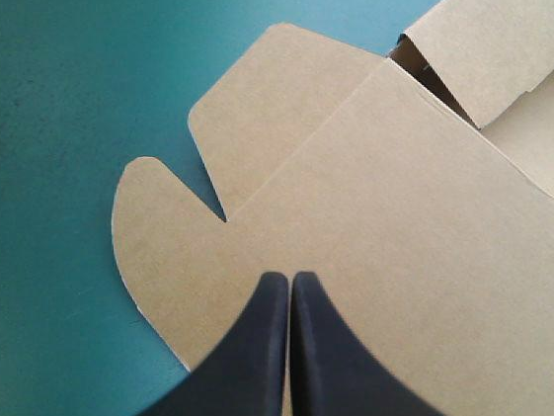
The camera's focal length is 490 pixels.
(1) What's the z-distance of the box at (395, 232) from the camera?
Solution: Roughly 352 millimeters
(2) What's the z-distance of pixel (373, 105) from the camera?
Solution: Roughly 374 millimeters
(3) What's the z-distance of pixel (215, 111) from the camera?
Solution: Roughly 427 millimeters
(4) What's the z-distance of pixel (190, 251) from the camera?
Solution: Roughly 404 millimeters
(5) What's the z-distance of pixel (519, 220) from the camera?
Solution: Roughly 333 millimeters
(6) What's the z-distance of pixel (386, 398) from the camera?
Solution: Roughly 71 millimeters
